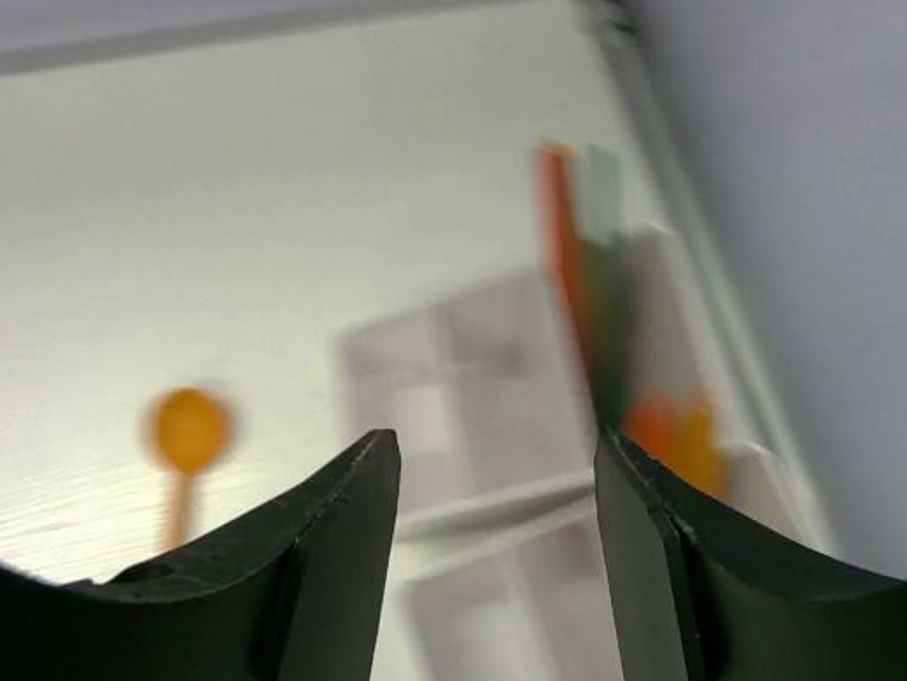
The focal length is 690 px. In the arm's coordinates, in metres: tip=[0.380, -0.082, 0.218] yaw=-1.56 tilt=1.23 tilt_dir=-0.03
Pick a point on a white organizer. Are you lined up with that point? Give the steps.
White organizer: pixel (512, 627)
Going straight down, the gripper lands at: (459, 544)
Gap right in the image ≈ 0.027 m
Gap up in the image ≈ -0.040 m
Image right, in the arm's axes = (cos(yaw), sin(yaw)) = (cos(-1.56), sin(-1.56)) = (0.011, -1.000)
Image up, in the arm's axes = (-sin(yaw), cos(yaw)) = (1.000, 0.011)
Move = gap right × image right + gap up × image up = 0.027 × (0.011, -1.000) + (-0.040) × (1.000, 0.011) = (-0.040, -0.027) m
Target = tip + move = (0.380, -0.082) + (-0.040, -0.027) = (0.340, -0.109) m
Length of the move = √((-0.040)² + (-0.027)²) = 0.048 m
Lined up (within 0.02 m)? 0.048 ≥ 0.02, so no
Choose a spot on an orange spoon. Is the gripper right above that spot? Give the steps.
Orange spoon: pixel (189, 421)
Going straight down, the gripper lands at: (459, 544)
Gap right in the image ≈ -0.143 m
Gap up in the image ≈ 0.062 m
Image right, in the arm's axes = (cos(yaw), sin(yaw)) = (cos(-1.56), sin(-1.56)) = (0.011, -1.000)
Image up, in the arm's axes = (-sin(yaw), cos(yaw)) = (1.000, 0.011)
Move = gap right × image right + gap up × image up = -0.143 × (0.011, -1.000) + 0.062 × (1.000, 0.011) = (0.060, 0.144) m
Target = tip + move = (0.380, -0.082) + (0.060, 0.144) = (0.440, 0.062) m
Length of the move = √(0.060² + 0.144²) = 0.156 m
Lined up (within 0.02 m)? 0.156 ≥ 0.02, so no
